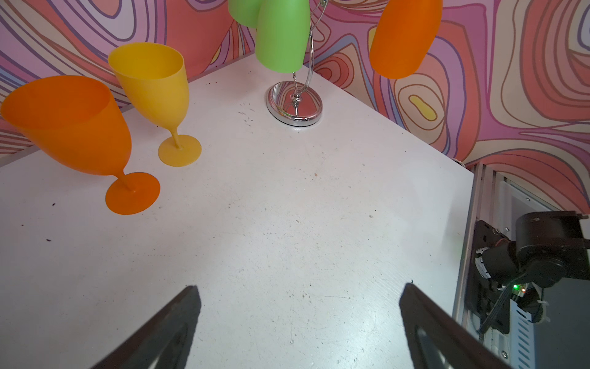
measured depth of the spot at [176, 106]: 297 mm
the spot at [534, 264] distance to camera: 305 mm
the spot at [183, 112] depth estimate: 320 mm
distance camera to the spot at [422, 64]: 532 mm
